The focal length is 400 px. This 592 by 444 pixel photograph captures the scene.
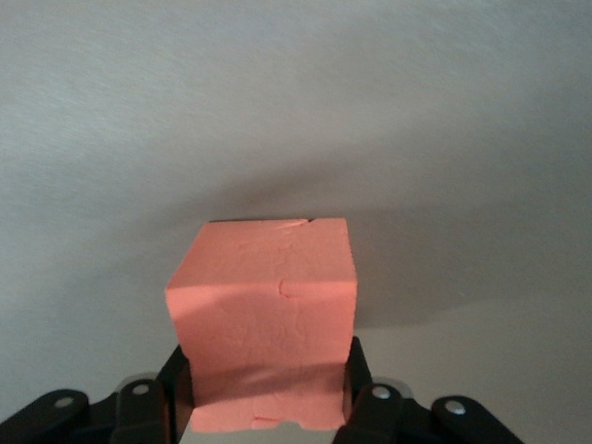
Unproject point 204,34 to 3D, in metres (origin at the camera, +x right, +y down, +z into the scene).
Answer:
(-0.035, -0.072, 0.150)

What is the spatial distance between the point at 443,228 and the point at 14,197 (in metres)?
0.191

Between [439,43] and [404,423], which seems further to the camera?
[439,43]

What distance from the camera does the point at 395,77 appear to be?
15.3 centimetres

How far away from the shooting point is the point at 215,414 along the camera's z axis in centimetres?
14.8

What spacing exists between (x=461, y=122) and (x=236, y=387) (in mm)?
133

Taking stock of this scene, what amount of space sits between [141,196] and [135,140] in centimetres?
2.5

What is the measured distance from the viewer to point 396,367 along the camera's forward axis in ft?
0.655

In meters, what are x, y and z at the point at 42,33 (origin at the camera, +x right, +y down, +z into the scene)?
(-0.098, -0.073, 0.153)

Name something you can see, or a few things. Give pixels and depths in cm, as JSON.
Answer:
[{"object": "orange block", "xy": [267, 307], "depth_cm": 12.9}]

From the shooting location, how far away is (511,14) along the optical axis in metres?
0.144

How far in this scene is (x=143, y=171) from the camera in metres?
0.170

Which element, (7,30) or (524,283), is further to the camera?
(524,283)

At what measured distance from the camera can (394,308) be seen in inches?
7.41

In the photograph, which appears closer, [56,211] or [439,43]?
[439,43]

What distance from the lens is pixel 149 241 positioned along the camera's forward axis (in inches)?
7.14

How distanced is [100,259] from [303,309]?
4.34 inches

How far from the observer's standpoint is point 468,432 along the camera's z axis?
3.81 inches
